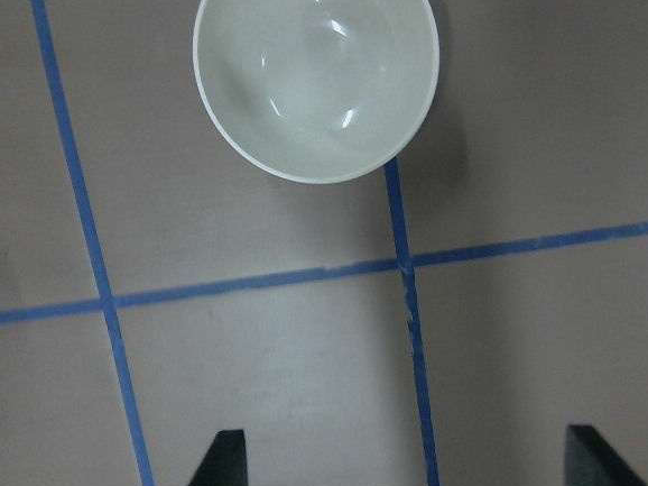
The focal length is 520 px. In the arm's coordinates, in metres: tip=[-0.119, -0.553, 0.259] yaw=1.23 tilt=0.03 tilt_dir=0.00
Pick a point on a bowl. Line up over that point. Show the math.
Bowl: pixel (317, 70)
Going straight down, the gripper lands at: (376, 279)
Offset right in the picture: about -0.042 m
Offset up in the picture: about 0.160 m
Picture right, in the arm's axes = (cos(yaw), sin(yaw)) = (cos(1.23), sin(1.23)) = (0.334, 0.942)
Picture up, in the arm's axes = (-sin(yaw), cos(yaw)) = (-0.942, 0.334)
Move = offset right * picture right + offset up * picture up = -0.042 * (0.334, 0.942) + 0.160 * (-0.942, 0.334) = (-0.165, 0.014) m
New position = tip + move = (-0.119, -0.553) + (-0.165, 0.014) = (-0.284, -0.539) m
Length of the move = sqrt((-0.165)^2 + 0.014^2) = 0.166 m
Lined up before the move (within 0.02 m)? 0.166 >= 0.02, so no
